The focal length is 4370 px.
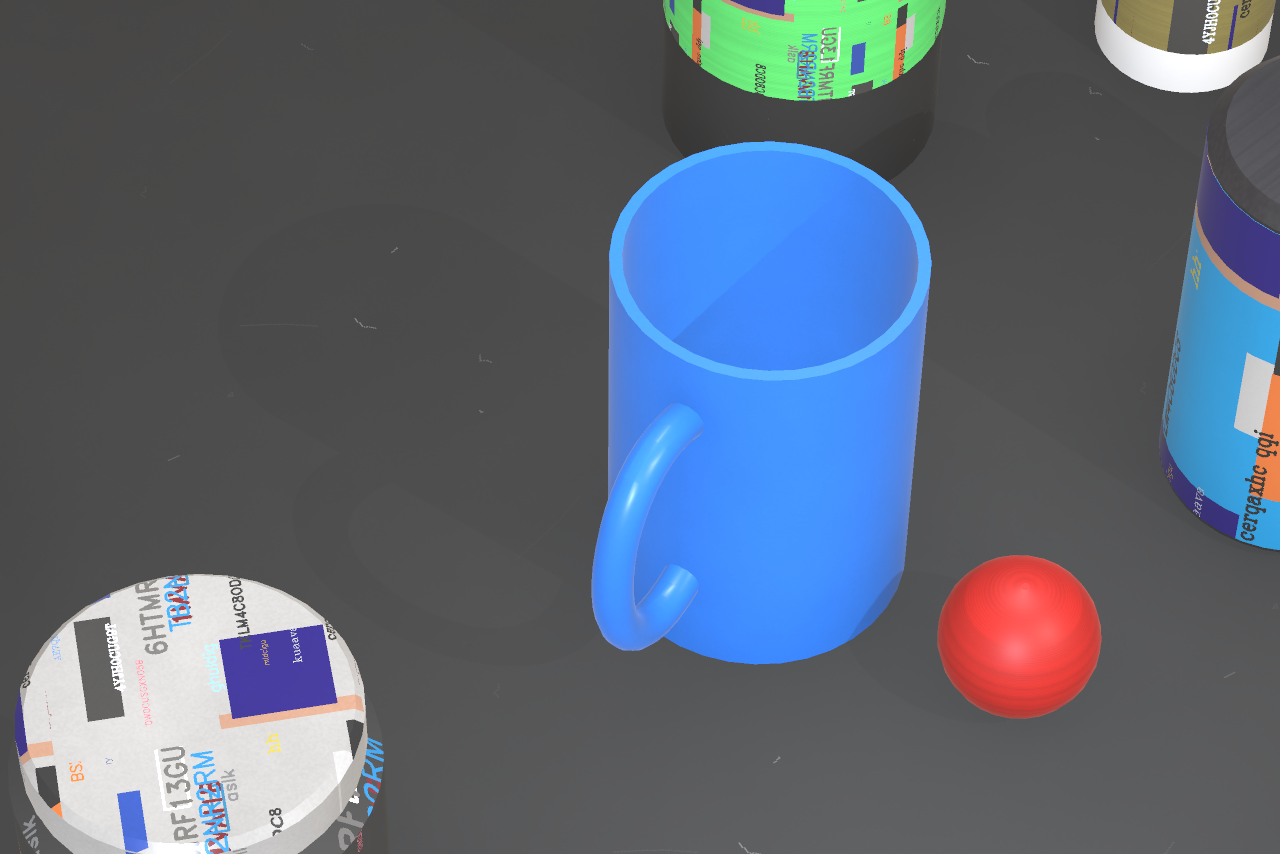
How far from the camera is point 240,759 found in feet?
3.03

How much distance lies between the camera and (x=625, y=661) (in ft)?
3.56

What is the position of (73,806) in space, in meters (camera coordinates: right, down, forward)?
(-0.119, 0.079, 0.915)

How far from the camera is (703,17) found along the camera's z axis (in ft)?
3.76

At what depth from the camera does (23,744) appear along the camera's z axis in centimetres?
92.5

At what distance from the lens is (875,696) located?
107.8cm

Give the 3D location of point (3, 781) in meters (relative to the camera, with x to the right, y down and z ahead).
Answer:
(-0.154, 0.086, 1.059)

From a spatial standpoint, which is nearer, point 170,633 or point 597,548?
point 170,633

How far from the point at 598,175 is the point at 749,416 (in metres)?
0.19

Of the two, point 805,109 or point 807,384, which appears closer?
point 807,384

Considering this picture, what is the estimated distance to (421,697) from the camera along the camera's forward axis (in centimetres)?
107.6

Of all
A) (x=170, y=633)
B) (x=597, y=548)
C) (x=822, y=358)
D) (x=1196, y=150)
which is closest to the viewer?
(x=170, y=633)

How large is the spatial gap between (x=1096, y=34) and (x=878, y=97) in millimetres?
95

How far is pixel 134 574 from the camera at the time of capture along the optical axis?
3.609ft

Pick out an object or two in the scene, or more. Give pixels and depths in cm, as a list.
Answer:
- mug (753, 450): 102.0 cm

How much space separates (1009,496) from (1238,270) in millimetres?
109

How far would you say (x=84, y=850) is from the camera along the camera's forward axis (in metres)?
0.92

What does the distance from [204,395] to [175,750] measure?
22.8cm
